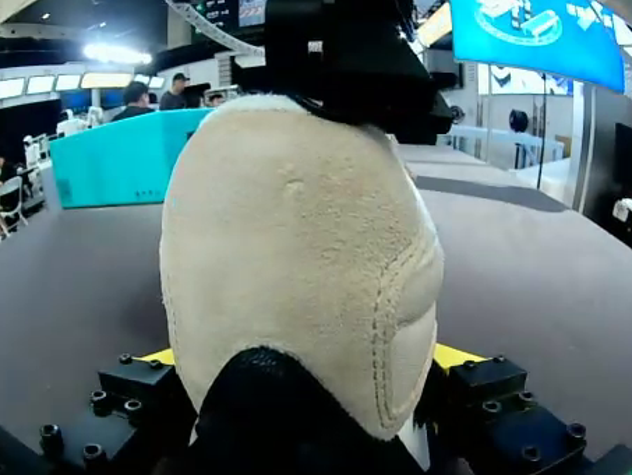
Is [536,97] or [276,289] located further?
[536,97]

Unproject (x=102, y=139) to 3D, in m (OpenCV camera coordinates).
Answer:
(-0.345, -0.157, 0.365)

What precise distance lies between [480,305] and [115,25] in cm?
805.5

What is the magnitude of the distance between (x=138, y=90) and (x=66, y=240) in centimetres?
194.6

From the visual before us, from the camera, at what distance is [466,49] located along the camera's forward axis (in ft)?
3.83

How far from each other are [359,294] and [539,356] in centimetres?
15.1

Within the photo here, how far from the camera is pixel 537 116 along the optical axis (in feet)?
8.71

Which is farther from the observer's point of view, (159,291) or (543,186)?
(543,186)

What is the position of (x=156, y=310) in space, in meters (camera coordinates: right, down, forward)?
(-0.110, 0.051, 0.180)

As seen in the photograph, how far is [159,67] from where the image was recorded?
17.928 ft

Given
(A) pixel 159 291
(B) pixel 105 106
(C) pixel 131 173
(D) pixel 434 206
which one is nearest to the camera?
(A) pixel 159 291

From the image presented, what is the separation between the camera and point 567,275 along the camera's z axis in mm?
189

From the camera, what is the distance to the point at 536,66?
39.27 inches

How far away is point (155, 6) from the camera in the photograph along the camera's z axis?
4.43 metres

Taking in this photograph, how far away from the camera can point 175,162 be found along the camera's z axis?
0.41 m

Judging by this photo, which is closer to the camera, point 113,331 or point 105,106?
point 113,331

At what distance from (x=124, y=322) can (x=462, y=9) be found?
1.80m

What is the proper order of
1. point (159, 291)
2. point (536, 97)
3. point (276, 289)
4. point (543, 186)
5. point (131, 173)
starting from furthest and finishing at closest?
1. point (536, 97)
2. point (543, 186)
3. point (131, 173)
4. point (159, 291)
5. point (276, 289)

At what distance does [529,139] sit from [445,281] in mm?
2473

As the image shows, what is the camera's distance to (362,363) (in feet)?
0.17

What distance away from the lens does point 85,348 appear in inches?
5.36

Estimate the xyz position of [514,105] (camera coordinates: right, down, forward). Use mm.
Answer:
(2717, -1785, 3074)

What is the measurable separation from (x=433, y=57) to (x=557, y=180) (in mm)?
4845
